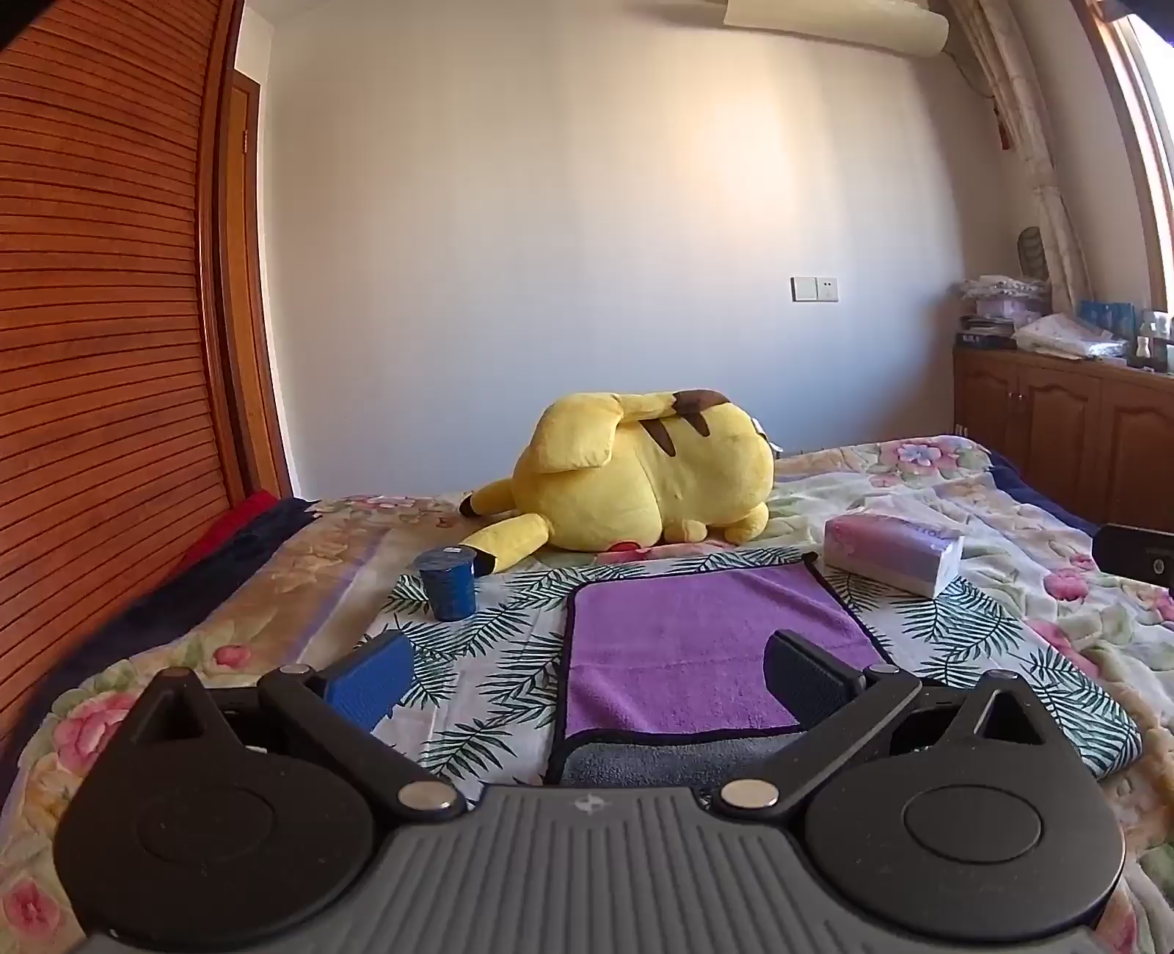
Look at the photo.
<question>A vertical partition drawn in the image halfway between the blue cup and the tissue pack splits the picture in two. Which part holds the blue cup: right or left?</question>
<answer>Left</answer>
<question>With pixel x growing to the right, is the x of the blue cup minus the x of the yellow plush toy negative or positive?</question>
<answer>Negative</answer>
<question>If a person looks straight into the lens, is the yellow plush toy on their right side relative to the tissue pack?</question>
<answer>Yes</answer>
